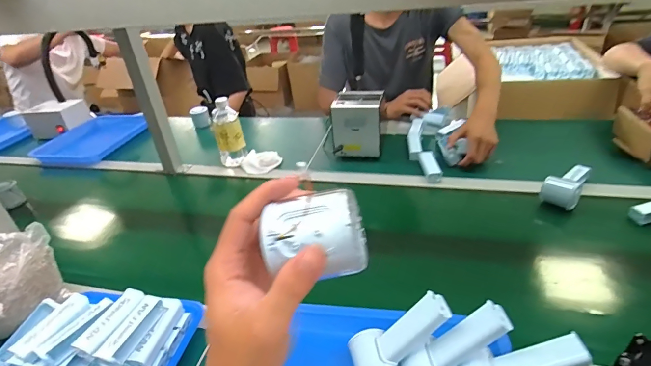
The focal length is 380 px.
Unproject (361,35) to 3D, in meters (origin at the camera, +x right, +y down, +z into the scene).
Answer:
(0.094, -0.390, 0.998)

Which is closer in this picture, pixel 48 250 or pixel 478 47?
pixel 48 250

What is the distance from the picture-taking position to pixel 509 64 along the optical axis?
4.472 ft

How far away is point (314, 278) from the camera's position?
0.721 feet

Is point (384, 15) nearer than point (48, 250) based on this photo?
No

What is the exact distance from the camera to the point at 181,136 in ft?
4.327

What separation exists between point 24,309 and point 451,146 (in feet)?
2.977

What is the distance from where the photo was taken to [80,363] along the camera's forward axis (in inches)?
20.76

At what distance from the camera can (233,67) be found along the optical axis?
1.667m

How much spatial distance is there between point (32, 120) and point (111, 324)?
47.63 inches

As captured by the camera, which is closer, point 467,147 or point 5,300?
point 5,300

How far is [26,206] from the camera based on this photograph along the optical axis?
100.2 cm

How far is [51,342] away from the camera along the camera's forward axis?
0.514m

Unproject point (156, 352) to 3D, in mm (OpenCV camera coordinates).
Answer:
(-234, 235, 523)

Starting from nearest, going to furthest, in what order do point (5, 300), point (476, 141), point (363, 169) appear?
point (5, 300) → point (476, 141) → point (363, 169)

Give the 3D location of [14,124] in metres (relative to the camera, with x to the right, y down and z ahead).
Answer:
(-1.125, -0.211, 1.370)

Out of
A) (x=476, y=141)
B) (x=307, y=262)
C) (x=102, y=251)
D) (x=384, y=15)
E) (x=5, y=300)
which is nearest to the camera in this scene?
(x=307, y=262)

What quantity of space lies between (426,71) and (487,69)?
335mm

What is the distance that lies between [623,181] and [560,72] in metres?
0.415

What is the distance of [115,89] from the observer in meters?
2.088

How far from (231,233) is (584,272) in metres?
1.487

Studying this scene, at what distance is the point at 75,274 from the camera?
153.4 centimetres

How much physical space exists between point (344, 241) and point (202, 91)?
5.420 feet
